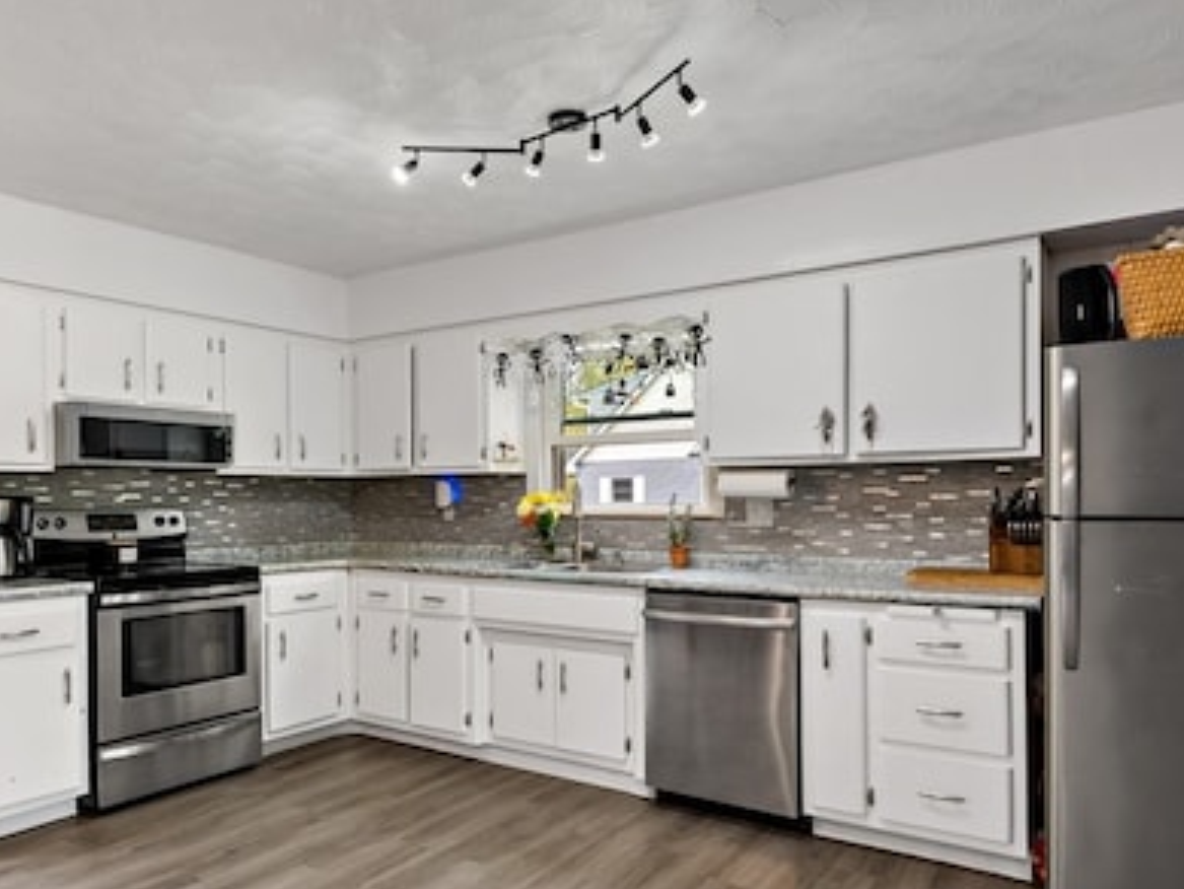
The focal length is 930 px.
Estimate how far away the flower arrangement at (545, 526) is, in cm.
460.2
